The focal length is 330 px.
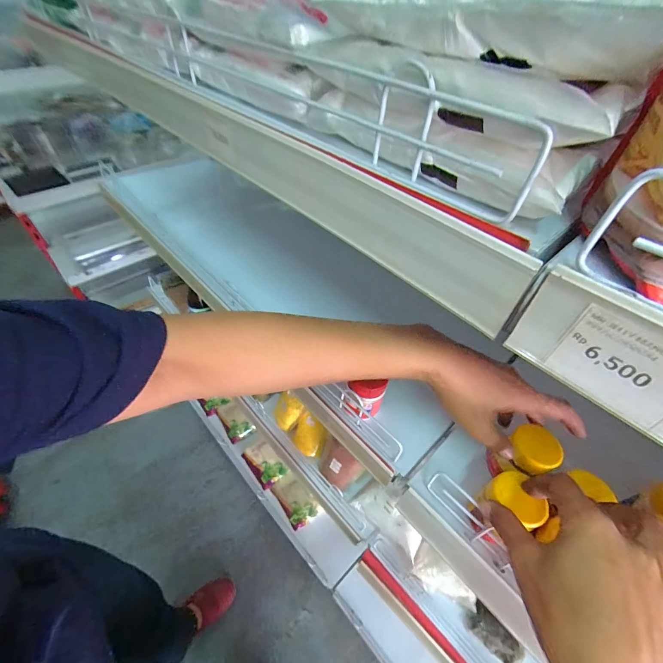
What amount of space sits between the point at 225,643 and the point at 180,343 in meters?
1.147

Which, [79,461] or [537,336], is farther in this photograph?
[79,461]

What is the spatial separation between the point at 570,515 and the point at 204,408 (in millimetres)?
1301

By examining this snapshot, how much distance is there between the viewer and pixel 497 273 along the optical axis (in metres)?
0.148

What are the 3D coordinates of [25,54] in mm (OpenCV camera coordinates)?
(-869, -785, 937)

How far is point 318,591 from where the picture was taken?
1.034 meters

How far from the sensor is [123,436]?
136.8cm

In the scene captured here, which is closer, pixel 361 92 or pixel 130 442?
pixel 361 92

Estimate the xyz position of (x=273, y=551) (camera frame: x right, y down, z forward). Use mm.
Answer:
(-197, 745, 1116)

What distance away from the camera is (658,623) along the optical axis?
169 millimetres

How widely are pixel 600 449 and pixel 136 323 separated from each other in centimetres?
63.5

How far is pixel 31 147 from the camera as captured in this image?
1.326 metres

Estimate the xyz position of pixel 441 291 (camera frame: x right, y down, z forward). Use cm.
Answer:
(5.9, -2.2, 17.8)

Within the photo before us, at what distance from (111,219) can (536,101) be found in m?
1.803

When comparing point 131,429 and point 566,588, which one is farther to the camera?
point 131,429

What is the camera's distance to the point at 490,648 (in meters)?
0.484

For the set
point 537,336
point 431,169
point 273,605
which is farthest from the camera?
point 273,605

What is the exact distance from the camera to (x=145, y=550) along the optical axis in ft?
3.659

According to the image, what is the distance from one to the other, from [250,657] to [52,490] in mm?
910

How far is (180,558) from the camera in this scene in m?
1.102

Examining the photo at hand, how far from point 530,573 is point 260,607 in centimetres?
112.6

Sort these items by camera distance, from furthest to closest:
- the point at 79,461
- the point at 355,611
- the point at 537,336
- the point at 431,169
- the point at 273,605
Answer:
the point at 79,461, the point at 273,605, the point at 355,611, the point at 431,169, the point at 537,336

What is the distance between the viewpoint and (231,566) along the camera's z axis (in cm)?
108.9
